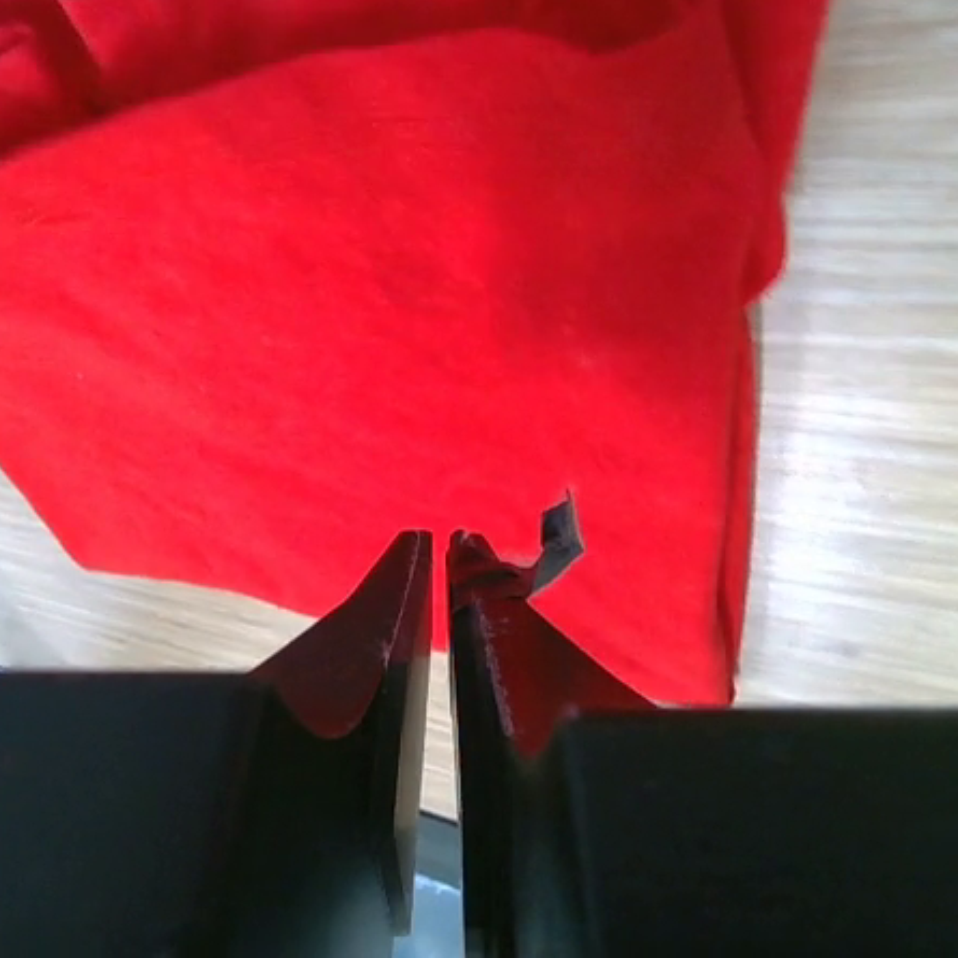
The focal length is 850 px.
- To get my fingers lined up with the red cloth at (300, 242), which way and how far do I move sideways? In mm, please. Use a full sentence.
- The horizontal offset in the image from the tool tip to the red cloth at (300, 242) is 29 mm to the left.
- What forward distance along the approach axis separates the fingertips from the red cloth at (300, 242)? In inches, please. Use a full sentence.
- The forward distance from the fingertips along the gripper's axis to the red cloth at (300, 242) is 2.4 in.
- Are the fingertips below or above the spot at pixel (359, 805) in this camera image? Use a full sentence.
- The fingertips appear above the spot at pixel (359, 805) in the camera image.
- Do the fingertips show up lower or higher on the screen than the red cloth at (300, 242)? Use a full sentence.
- The fingertips are lower in the camera image.
